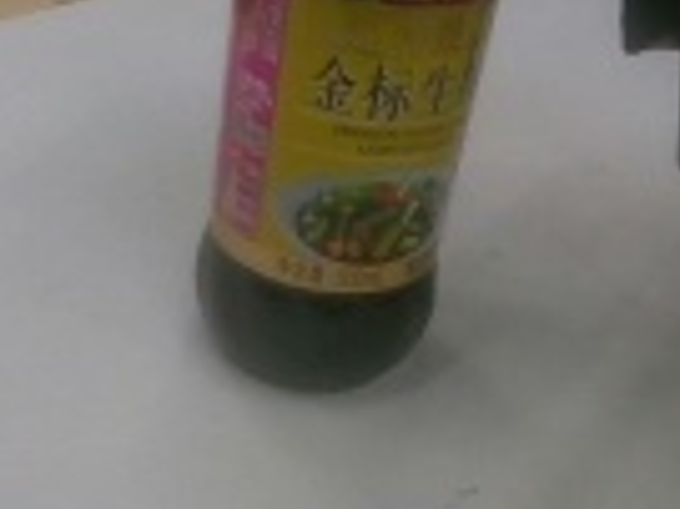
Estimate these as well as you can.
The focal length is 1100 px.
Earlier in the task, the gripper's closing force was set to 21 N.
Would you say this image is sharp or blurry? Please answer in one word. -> Blurry
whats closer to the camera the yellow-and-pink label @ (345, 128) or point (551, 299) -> yellow-and-pink label @ (345, 128)
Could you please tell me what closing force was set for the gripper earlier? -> 21 N
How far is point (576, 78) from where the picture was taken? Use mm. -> 505
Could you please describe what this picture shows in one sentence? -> A dark bottle with a yellow and pink label, printed with Chinese characters and a picture of food, stands on a pale surface.
